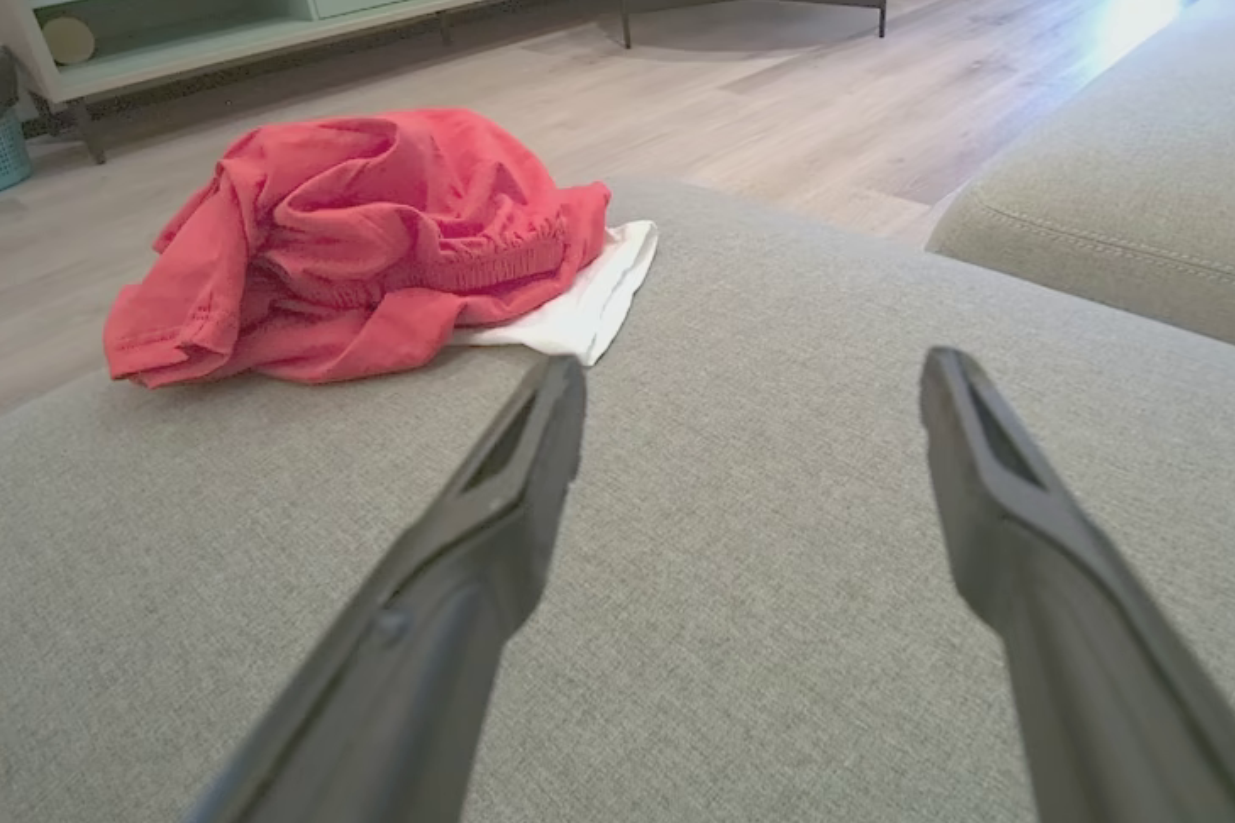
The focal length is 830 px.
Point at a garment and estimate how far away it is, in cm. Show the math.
Position in the image: (373, 232)
Edge pixels: (341, 120), (366, 374)
Size in pixels = sqrt((366 - 341)^2 + (374 - 120)^2) = 255 px
Real size: about 11.8 cm
Depth = focal length * real size / size in pixels = 830 * 11.8 / 255 = 38.4 cm
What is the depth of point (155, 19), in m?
1.866
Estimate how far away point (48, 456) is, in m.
0.360
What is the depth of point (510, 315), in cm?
40.5
